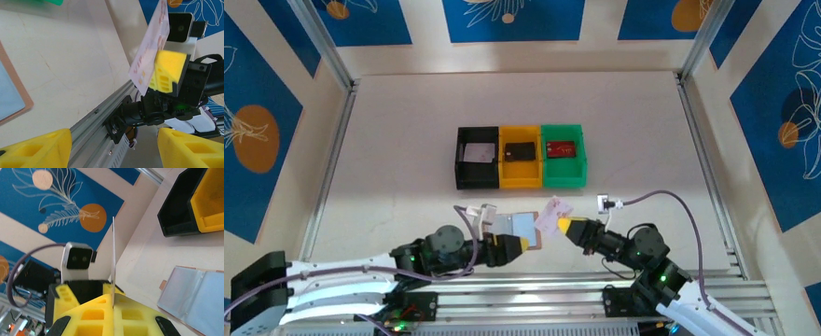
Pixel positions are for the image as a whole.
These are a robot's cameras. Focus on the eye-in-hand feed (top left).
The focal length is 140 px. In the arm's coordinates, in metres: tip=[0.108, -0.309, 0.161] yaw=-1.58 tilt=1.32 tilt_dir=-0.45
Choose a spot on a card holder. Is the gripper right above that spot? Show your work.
Card holder: at (8, 94)
Where the gripper would land: (4, 153)
Offset right in the image ≈ -0.027 m (measured parallel to the ground, though from here the point appears right of the landing spot)
Offset up in the image ≈ 0.062 m
Image right, in the arm's axes = (cos(yaw), sin(yaw)) = (cos(-1.58), sin(-1.58)) = (-0.009, -1.000)
Image up, in the arm's axes = (-sin(yaw), cos(yaw)) = (1.000, -0.009)
Move = offset right × image right + offset up × image up = -0.027 × (-0.009, -1.000) + 0.062 × (1.000, -0.009) = (0.062, 0.026) m
Goal = tip + move = (0.108, -0.309) + (0.062, 0.026) = (0.170, -0.283) m
Distance to move = √(0.062² + 0.026²) = 0.067 m
Lined up (within 0.02 m)? 0.067 ≥ 0.02, so no
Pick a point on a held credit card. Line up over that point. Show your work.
Held credit card: at (152, 49)
Where the gripper would land: (4, 153)
Offset right in the image ≈ 0.010 m
Offset up in the image ≈ 0.075 m
Image right, in the arm's axes = (cos(yaw), sin(yaw)) = (cos(-1.58), sin(-1.58)) = (-0.009, -1.000)
Image up, in the arm's axes = (-sin(yaw), cos(yaw)) = (1.000, -0.009)
Move = offset right × image right + offset up × image up = 0.010 × (-0.009, -1.000) + 0.075 × (1.000, -0.009) = (0.075, -0.011) m
Goal = tip + move = (0.108, -0.309) + (0.075, -0.011) = (0.183, -0.320) m
Distance to move = √(0.075² + (-0.011)²) = 0.076 m
Already lined up (within 0.02 m)? 0.076 ≥ 0.02, so no
